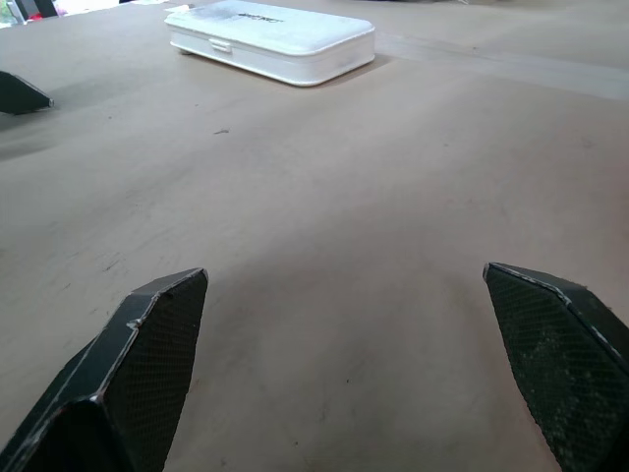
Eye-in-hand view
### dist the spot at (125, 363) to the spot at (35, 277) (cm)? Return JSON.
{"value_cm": 10.3}

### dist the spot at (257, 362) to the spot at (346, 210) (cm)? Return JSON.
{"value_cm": 7.5}

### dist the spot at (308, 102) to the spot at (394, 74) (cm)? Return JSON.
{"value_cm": 7.4}

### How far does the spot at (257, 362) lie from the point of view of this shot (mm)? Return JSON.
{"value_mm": 106}

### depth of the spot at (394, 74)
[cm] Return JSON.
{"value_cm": 27.2}

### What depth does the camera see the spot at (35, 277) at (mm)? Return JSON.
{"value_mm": 138}

